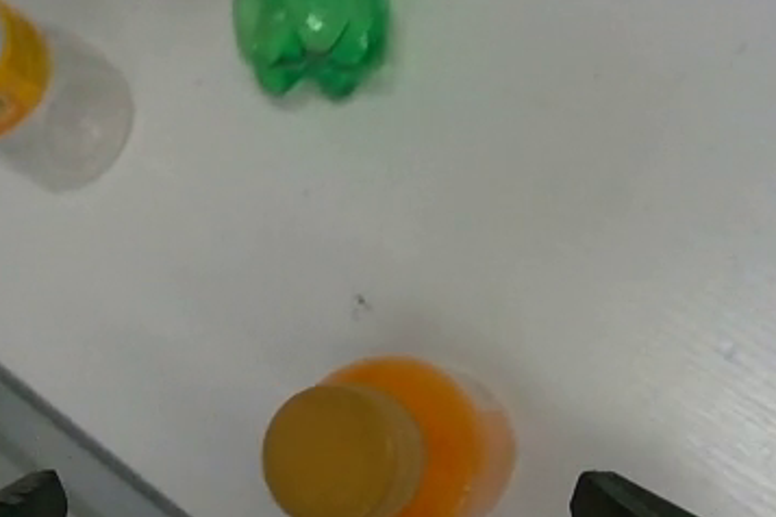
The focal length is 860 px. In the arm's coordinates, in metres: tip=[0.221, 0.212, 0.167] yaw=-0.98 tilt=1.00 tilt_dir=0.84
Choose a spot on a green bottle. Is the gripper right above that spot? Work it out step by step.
Green bottle: at (307, 3)
Going straight down, the gripper lands at: (444, 475)
Gap right in the image ≈ -0.056 m
Gap up in the image ≈ 0.172 m
Image right, in the arm's axes = (cos(yaw), sin(yaw)) = (cos(-0.98), sin(-0.98)) = (0.557, -0.830)
Image up, in the arm's axes = (-sin(yaw), cos(yaw)) = (0.830, 0.557)
Move = gap right * image right + gap up * image up = -0.056 * (0.557, -0.830) + 0.172 * (0.830, 0.557) = (0.112, 0.142) m
New position = tip + move = (0.221, 0.212) + (0.112, 0.142) = (0.333, 0.354) m
Length of the move = sqrt(0.112^2 + 0.142^2) = 0.181 m
Lined up (within 0.02 m)? 0.181 >= 0.02, so no
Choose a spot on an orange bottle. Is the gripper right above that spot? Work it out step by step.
Orange bottle: at (390, 455)
Going straight down, the gripper lands at: (444, 475)
Gap right in the image ≈ -0.007 m
Gap up in the image ≈ 0.006 m
Image right, in the arm's axes = (cos(yaw), sin(yaw)) = (cos(-0.98), sin(-0.98)) = (0.557, -0.830)
Image up, in the arm's axes = (-sin(yaw), cos(yaw)) = (0.830, 0.557)
Move = gap right * image right + gap up * image up = -0.007 * (0.557, -0.830) + 0.006 * (0.830, 0.557) = (0.001, 0.009) m
New position = tip + move = (0.221, 0.212) + (0.001, 0.009) = (0.222, 0.221) m
Length of the move = sqrt(0.001^2 + 0.009^2) = 0.009 m
Lined up (within 0.02 m)? 0.009 < 0.02, so yes
